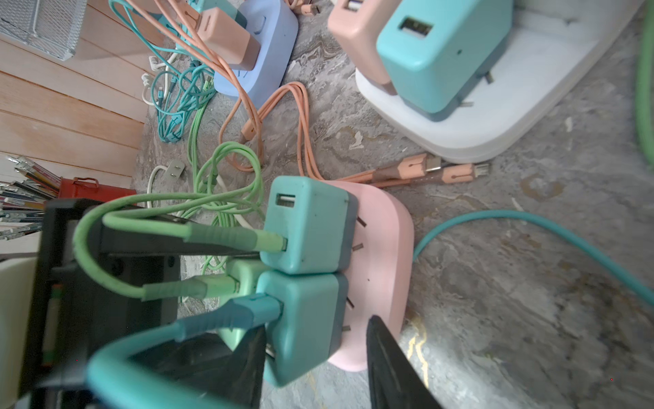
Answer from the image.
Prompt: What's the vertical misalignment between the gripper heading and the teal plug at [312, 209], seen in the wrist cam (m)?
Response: 0.040m up.

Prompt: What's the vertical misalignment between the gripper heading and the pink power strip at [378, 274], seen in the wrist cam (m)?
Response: 0.004m up.

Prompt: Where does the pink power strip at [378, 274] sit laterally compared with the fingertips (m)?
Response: 0.035m to the right.

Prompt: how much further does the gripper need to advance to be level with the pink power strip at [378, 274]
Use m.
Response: 0.026m.

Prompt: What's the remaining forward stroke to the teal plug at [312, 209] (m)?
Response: 0.025m.

